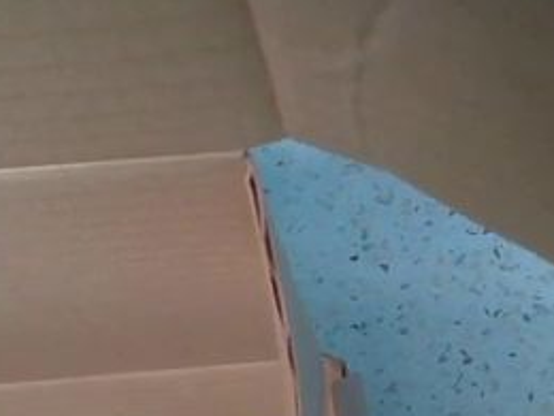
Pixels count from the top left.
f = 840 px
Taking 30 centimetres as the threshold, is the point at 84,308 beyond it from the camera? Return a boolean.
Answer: false
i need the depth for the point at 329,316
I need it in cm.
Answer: Depth: 21.4 centimetres.
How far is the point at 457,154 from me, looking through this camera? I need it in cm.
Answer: It's roughly 6.9 centimetres from the lens.
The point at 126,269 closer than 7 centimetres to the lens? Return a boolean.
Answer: false
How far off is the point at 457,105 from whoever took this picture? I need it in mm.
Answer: About 63 millimetres from the camera.
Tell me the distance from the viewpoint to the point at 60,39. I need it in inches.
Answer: Depth: 2.6 inches.
